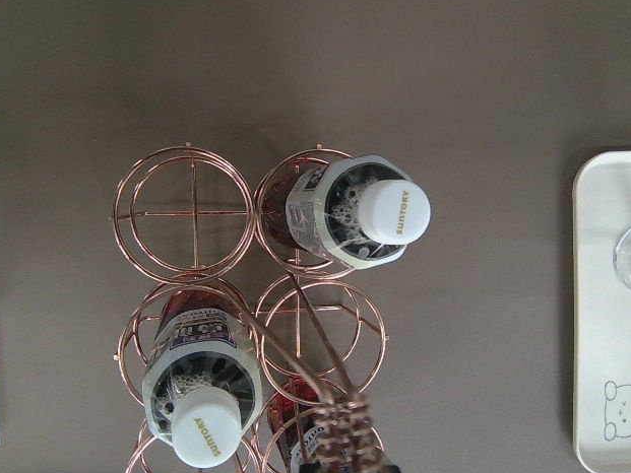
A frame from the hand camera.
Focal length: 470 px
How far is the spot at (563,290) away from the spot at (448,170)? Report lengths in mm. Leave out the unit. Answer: 159
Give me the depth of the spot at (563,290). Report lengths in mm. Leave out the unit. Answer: 444
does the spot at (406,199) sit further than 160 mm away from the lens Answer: Yes.
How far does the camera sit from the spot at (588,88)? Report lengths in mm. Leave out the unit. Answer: 433
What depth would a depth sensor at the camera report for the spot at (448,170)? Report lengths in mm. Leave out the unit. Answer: 432
